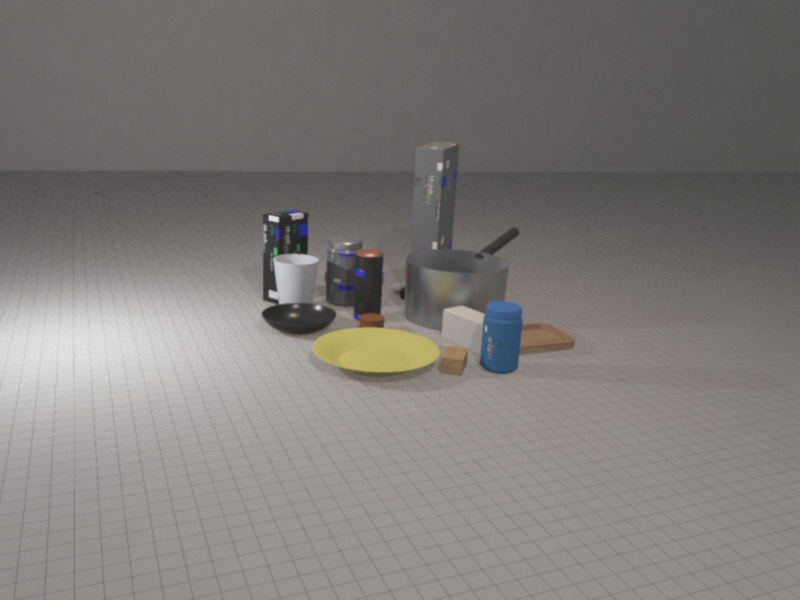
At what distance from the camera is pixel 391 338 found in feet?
4.20

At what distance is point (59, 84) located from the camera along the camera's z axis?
3.11m

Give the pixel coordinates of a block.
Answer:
(454, 361)

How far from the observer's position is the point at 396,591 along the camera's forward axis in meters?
0.67

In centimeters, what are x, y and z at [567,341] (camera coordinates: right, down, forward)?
(29.8, 7.4, 131.4)

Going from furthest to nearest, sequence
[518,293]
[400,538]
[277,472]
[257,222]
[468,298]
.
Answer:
[257,222] > [518,293] > [468,298] > [277,472] > [400,538]

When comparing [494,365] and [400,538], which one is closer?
[400,538]

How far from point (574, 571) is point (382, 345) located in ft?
2.04

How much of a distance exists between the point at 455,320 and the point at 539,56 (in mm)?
3029

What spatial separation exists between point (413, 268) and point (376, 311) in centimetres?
10.8

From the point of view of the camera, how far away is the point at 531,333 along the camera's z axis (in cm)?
138.4

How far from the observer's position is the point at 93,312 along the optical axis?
4.530 ft

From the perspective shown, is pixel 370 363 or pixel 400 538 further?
pixel 370 363

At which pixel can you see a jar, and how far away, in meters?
(501, 337), 1.165 meters

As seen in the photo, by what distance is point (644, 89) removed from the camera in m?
4.27

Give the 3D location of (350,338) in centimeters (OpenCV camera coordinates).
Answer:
(-8.5, 6.6, 127.0)

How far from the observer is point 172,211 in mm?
2412

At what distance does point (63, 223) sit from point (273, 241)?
1003 millimetres

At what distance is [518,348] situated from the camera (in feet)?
3.89
